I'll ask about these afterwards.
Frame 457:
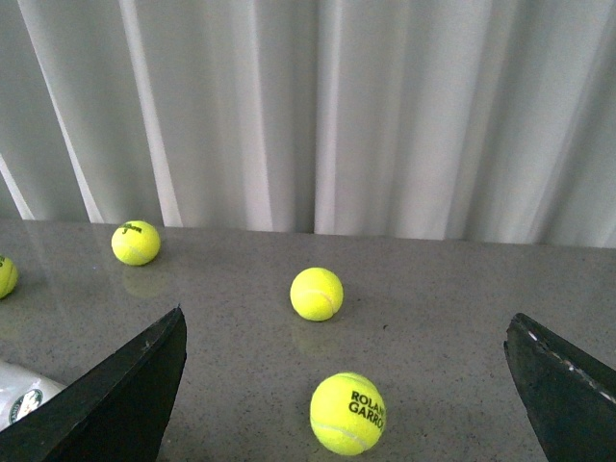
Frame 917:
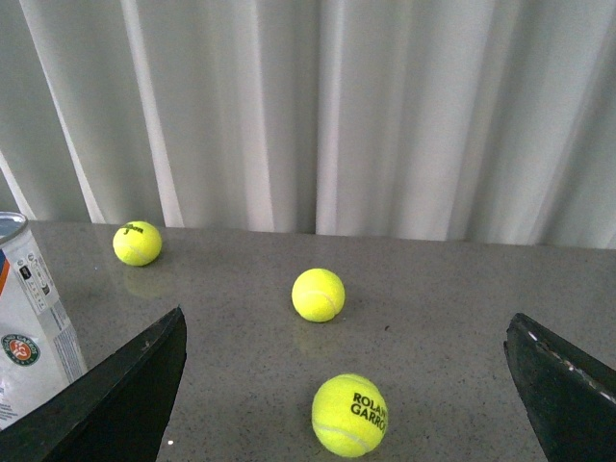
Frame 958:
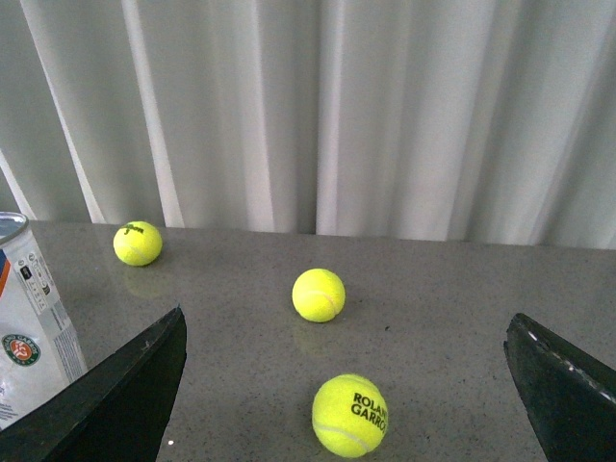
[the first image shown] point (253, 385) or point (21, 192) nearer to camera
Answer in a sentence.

The nearer to the camera, of point (253, 385) and point (21, 192), is point (253, 385).

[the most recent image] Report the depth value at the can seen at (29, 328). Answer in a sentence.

The picture puts the can seen at (29, 328) at a depth of 27.4 cm.

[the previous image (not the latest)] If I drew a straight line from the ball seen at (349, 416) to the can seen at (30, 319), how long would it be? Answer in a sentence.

The actual distance between the ball seen at (349, 416) and the can seen at (30, 319) is close to 25.4 cm.

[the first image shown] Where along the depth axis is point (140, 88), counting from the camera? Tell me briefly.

In camera coordinates, point (140, 88) has a depth of 57.0 cm.

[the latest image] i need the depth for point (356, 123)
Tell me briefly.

Point (356, 123) has a depth from the camera of 58.6 cm.

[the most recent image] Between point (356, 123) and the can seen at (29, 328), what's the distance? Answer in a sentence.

Taking depth into account, point (356, 123) and the can seen at (29, 328) are 47.9 cm apart.

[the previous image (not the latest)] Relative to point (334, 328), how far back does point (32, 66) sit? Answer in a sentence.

Point (32, 66) sits deeper in the scene than point (334, 328), by 10.3 cm.

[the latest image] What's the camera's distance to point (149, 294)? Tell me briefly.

Point (149, 294) is at a depth of 54.6 cm.

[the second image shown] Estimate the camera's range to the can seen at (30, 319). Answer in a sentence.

The can seen at (30, 319) appears at a camera distance of 27.0 cm.

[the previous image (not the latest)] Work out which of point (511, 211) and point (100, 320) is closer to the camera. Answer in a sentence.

Weighing point (511, 211) against point (100, 320) for camera distance, the nearer is point (100, 320).

